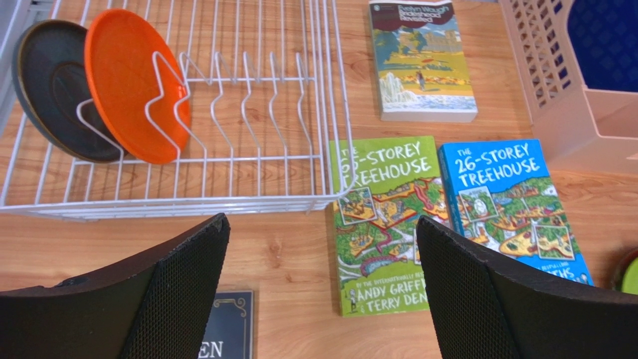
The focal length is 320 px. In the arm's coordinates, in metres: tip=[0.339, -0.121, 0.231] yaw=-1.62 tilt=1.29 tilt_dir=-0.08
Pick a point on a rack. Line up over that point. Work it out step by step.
Rack: pixel (253, 166)
Where the gripper would land: (304, 281)
Offset right in the picture ~ -0.066 m
Offset up in the picture ~ 0.132 m
Picture right, in the arm's axes = (cos(yaw), sin(yaw)) = (cos(-1.62), sin(-1.62)) = (-0.049, -0.999)
Picture up, in the arm's axes = (-sin(yaw), cos(yaw)) = (0.999, -0.049)
Move = offset right * picture right + offset up * picture up = -0.066 * (-0.049, -0.999) + 0.132 * (0.999, -0.049) = (0.135, 0.059) m
Target = tip + move = (0.339, -0.121) + (0.135, 0.059) = (0.474, -0.062) m
Distance to move = sqrt(0.135**2 + 0.059**2) = 0.147 m
Lined up before moving (within 0.02 m)? 0.147 >= 0.02, so no
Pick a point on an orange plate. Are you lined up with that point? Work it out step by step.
Orange plate: pixel (125, 40)
Where the gripper would land: (304, 281)
Offset right in the picture ~ -0.180 m
Offset up in the picture ~ 0.201 m
Picture right, in the arm's axes = (cos(yaw), sin(yaw)) = (cos(-1.62), sin(-1.62)) = (-0.049, -0.999)
Picture up, in the arm's axes = (-sin(yaw), cos(yaw)) = (0.999, -0.049)
Move = offset right * picture right + offset up * picture up = -0.180 * (-0.049, -0.999) + 0.201 * (0.999, -0.049) = (0.210, 0.170) m
Target = tip + move = (0.339, -0.121) + (0.210, 0.170) = (0.549, 0.049) m
Distance to move = sqrt(0.210**2 + 0.170**2) = 0.270 m
Lined up (within 0.02 m)? 0.270 >= 0.02, so no
